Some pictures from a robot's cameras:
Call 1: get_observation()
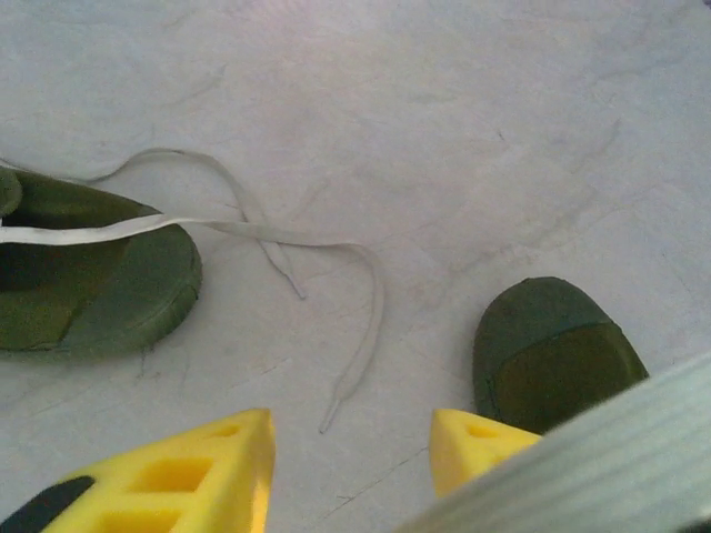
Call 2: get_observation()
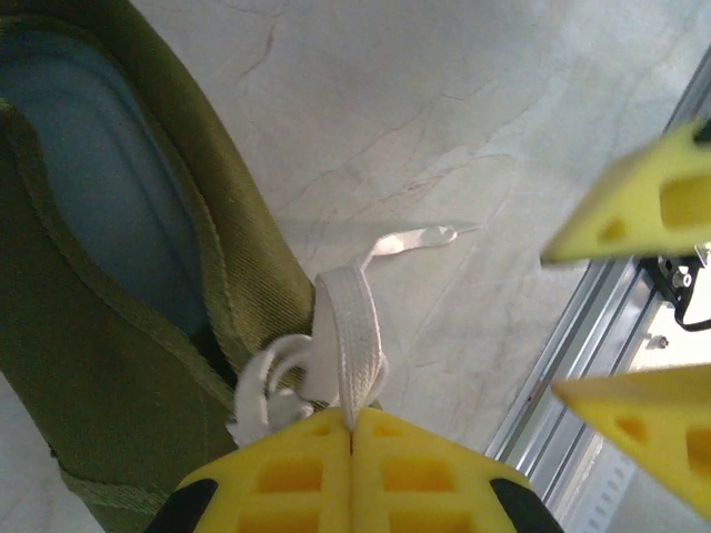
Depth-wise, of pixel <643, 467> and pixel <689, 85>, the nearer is pixel <643, 467>.
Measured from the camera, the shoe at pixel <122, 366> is 12.5 centimeters away.
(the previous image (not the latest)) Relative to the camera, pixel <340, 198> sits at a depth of 31.0 centimeters.
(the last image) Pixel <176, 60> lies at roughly 12.1 centimeters from the camera.
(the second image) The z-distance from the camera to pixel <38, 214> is 11.3 centimeters.
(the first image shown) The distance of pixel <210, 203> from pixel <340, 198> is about 8.9 centimeters.
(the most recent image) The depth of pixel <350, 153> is 19.7 centimeters.
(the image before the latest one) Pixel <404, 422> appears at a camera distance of 24.4 centimeters.
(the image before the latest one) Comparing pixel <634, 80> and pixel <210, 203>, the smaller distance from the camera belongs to pixel <210, 203>.
